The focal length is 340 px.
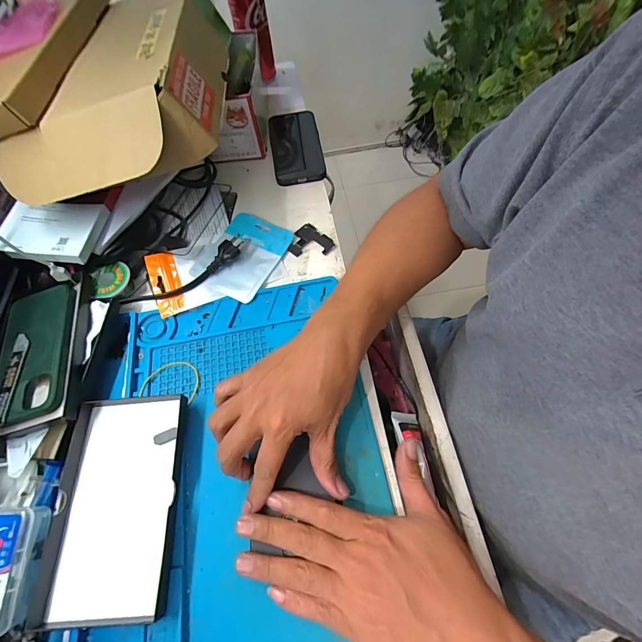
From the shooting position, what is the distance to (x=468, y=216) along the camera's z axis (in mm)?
334

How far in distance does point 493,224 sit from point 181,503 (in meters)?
0.39

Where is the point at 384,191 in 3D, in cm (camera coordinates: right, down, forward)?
(28.2, -57.8, 150.3)

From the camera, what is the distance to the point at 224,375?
14.49 inches

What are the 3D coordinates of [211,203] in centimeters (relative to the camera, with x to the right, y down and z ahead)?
(-15.5, -16.6, 47.8)

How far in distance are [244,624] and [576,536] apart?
260 mm

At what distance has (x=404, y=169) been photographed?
1.54 meters

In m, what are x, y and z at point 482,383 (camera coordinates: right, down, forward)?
(0.149, 0.058, 0.311)

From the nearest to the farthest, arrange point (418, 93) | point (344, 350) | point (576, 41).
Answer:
1. point (344, 350)
2. point (576, 41)
3. point (418, 93)

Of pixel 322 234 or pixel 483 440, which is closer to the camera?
pixel 483 440

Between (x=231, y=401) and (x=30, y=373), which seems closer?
(x=231, y=401)

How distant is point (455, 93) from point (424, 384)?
1.37 m

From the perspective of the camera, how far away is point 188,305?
40.4 centimetres

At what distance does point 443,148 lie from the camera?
145.8 centimetres

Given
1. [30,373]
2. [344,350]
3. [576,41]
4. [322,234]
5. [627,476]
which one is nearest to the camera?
[627,476]

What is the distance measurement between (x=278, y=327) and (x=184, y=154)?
0.21m

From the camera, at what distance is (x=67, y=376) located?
33.7 cm

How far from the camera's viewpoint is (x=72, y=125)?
1.059ft

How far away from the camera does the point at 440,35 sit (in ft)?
3.84

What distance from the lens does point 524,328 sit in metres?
0.26

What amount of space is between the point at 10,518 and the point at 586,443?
0.43m

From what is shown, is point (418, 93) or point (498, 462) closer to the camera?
point (498, 462)

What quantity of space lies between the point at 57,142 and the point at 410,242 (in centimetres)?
36.4
